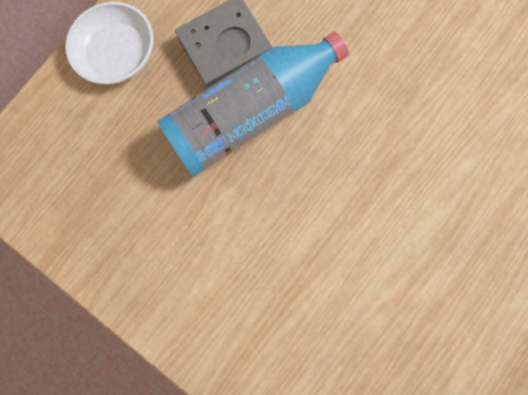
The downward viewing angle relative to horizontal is 75 deg.
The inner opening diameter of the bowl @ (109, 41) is 9.3 centimetres.
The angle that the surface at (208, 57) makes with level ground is 0 deg.
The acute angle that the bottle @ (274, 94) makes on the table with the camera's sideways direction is 33 deg.
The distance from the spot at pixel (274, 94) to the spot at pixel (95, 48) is 23.2 centimetres.
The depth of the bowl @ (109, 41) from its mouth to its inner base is 1.9 centimetres.
